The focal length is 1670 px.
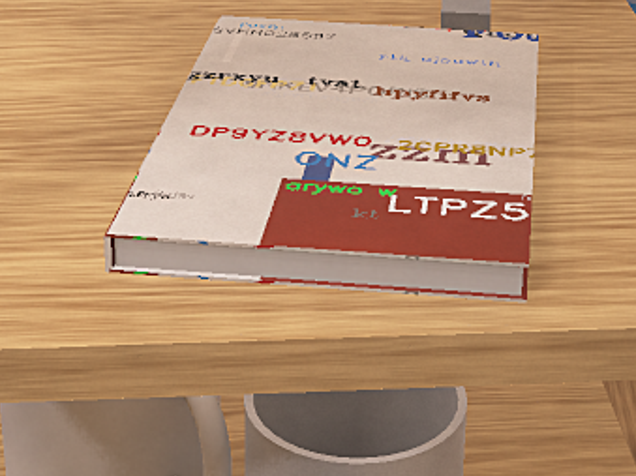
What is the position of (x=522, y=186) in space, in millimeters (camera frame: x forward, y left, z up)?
(492, -60, 15)

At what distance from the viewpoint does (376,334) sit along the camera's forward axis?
44.2 centimetres

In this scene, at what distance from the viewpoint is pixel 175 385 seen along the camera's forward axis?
1.456 feet

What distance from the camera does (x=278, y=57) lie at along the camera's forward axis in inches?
22.78

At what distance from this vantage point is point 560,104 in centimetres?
57.6

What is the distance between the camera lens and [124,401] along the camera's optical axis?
23.52 inches

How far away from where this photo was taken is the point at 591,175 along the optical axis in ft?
1.73

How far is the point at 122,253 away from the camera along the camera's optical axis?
1.538 feet

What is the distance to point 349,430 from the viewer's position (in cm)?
62.0

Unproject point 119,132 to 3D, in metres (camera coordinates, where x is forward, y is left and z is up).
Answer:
(0.552, 0.066, 0.035)

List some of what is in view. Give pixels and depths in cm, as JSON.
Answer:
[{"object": "block", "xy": [466, 12], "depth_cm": 62.2}, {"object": "book", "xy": [342, 162], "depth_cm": 50.5}]
